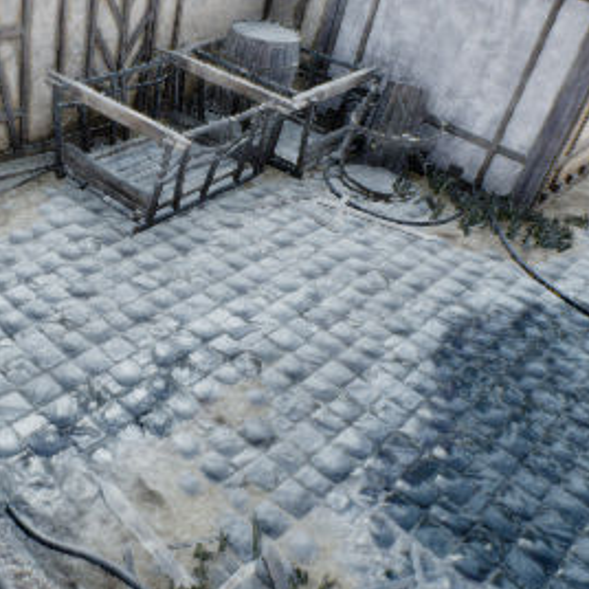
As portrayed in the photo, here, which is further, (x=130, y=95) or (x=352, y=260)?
(x=130, y=95)

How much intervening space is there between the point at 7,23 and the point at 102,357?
355 centimetres

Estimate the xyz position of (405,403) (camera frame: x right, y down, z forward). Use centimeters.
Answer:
(79, 83, 590)

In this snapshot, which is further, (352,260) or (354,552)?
(352,260)

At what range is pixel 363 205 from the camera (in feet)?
27.4

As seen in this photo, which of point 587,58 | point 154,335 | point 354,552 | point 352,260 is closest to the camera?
point 354,552

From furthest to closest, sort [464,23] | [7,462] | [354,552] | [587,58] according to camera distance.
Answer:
[464,23] > [587,58] > [354,552] > [7,462]

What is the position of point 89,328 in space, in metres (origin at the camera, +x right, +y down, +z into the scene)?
(-1.69, 0.28, 5.57)

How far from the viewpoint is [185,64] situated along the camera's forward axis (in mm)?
7960

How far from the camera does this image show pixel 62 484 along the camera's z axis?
440 cm

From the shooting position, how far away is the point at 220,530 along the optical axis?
172 inches

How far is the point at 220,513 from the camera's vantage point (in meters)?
4.60

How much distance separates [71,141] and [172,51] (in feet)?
5.27

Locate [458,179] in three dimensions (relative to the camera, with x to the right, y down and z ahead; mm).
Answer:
(1893, -1445, 9178)

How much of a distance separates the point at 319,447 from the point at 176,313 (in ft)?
5.44

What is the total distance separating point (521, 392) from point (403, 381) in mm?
1001

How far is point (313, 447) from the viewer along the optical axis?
5.27m

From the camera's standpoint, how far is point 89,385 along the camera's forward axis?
510 cm

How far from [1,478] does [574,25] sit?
7.10 metres

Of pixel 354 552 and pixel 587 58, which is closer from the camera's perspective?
pixel 354 552

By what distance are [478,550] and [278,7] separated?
7433 mm

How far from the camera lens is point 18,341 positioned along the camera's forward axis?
5243mm

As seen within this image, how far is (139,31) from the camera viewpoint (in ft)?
25.7
